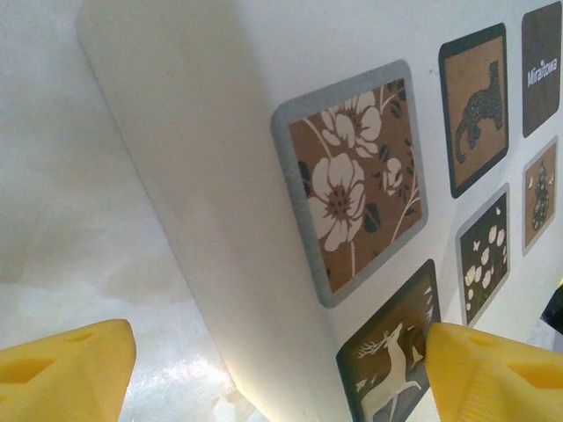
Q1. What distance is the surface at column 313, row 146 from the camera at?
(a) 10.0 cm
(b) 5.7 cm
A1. (b)

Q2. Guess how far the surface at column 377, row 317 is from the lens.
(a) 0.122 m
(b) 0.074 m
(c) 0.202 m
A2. (b)

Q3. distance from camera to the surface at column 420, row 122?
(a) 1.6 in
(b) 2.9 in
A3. (b)

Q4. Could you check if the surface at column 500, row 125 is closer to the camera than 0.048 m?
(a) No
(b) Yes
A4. (a)

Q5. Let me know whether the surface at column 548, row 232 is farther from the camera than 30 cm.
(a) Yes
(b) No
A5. (b)

